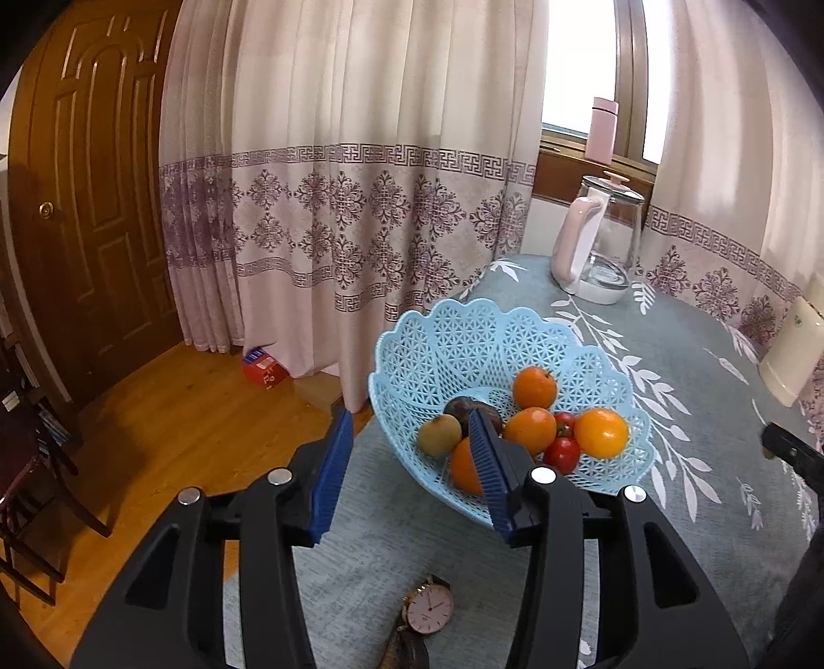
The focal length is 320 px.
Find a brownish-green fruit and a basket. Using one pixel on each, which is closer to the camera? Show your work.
Brownish-green fruit: pixel (439, 435), depth ≈ 18.5 cm
Basket: pixel (470, 349), depth ≈ 28.2 cm
Depths: 18.5 < 28.2
Closer: brownish-green fruit
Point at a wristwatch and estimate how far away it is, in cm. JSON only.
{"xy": [427, 609], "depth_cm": 12.0}
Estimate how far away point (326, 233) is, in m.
0.91
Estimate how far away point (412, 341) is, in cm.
24.8
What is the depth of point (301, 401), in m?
1.17
